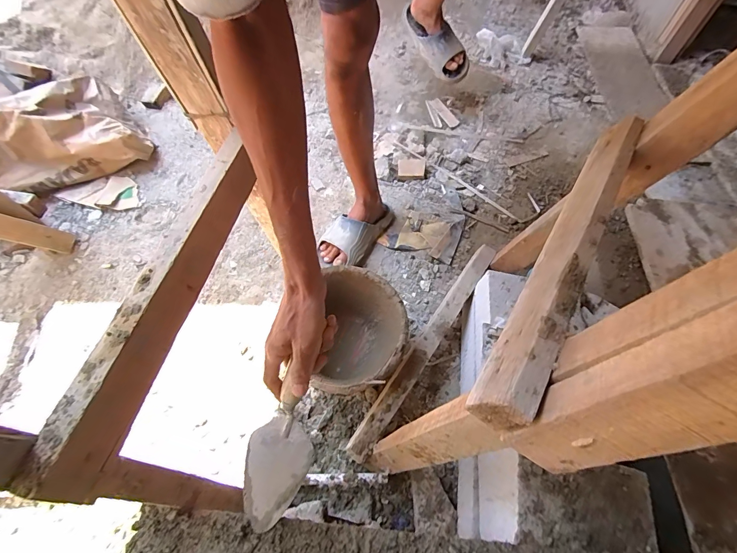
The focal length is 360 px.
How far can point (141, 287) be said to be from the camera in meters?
0.36

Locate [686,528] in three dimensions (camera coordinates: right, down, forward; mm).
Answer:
(471, 374, 543)

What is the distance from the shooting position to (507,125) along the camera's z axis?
1338 millimetres

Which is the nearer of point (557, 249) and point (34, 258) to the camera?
point (557, 249)

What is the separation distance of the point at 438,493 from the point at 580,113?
1.45m

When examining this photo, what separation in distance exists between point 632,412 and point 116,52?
70.89 inches

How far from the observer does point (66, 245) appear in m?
0.95

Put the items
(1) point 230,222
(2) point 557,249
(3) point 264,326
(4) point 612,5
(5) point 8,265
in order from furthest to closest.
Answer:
(4) point 612,5
(5) point 8,265
(3) point 264,326
(1) point 230,222
(2) point 557,249

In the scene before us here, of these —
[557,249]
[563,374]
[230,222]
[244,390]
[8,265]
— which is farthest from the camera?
[8,265]

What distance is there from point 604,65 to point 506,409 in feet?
5.98

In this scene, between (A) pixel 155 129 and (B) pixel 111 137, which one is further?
(A) pixel 155 129

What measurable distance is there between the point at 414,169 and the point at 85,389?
3.467 ft

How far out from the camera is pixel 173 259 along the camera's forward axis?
37.8 cm

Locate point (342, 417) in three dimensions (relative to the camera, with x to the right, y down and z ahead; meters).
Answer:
(-0.055, 0.300, 0.761)

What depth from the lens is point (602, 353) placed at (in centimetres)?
24.8

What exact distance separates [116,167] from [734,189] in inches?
77.70

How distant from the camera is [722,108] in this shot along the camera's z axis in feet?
1.27

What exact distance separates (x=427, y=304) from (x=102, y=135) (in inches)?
41.13

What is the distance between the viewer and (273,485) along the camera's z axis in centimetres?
46.4

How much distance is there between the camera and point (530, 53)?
60.45 inches

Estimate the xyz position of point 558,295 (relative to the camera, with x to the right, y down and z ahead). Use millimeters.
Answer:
(170, 17, 325)

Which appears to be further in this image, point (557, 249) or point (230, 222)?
point (230, 222)

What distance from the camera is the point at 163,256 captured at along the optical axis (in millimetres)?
380
